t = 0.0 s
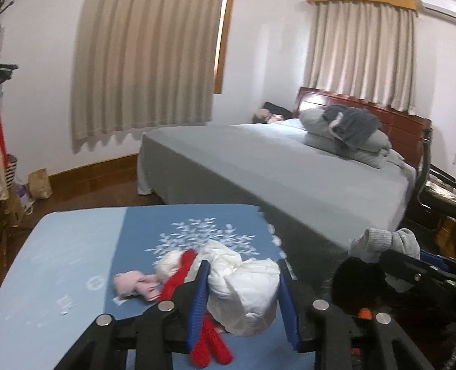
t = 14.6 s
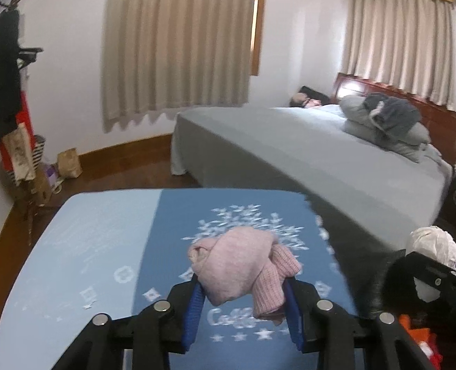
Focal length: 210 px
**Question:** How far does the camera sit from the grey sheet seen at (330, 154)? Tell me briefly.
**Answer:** 35.0 inches from the camera.

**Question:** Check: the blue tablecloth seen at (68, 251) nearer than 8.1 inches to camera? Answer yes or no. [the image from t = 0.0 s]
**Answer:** No.

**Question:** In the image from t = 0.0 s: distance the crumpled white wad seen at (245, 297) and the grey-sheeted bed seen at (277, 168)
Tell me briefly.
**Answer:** Around 36.4 inches, point to point.

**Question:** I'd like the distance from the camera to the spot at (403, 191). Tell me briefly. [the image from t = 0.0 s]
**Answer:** The camera is 39.6 inches from the spot at (403, 191).

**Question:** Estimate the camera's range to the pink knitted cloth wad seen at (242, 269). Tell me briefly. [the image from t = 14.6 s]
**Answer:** Depth: 3.7 inches.

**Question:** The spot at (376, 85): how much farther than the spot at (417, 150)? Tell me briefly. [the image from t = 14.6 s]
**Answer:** About 32.1 inches further away.

